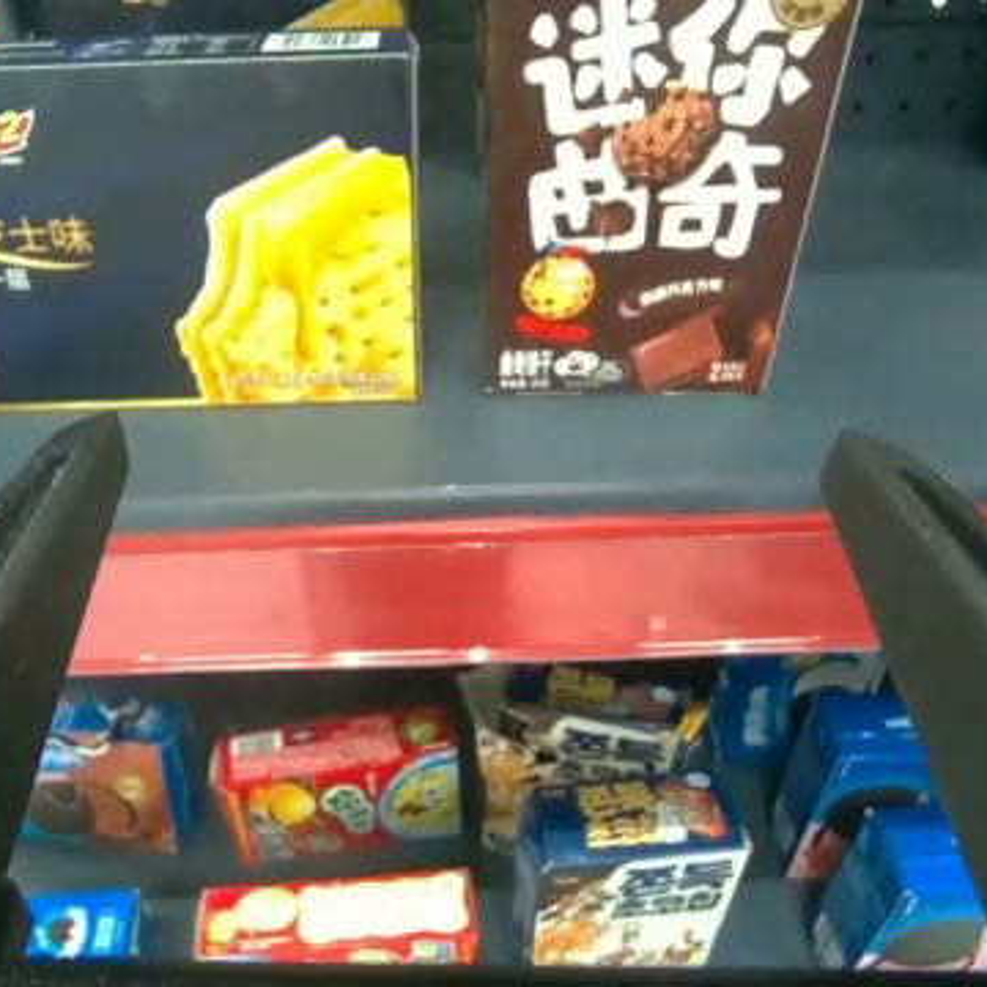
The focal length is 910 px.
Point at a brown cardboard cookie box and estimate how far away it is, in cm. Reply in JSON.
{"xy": [664, 190], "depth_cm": 24.9}
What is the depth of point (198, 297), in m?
0.267
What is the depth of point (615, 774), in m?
0.507
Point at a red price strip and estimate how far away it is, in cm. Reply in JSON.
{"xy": [431, 590], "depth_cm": 25.3}
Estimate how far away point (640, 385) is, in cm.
28.9
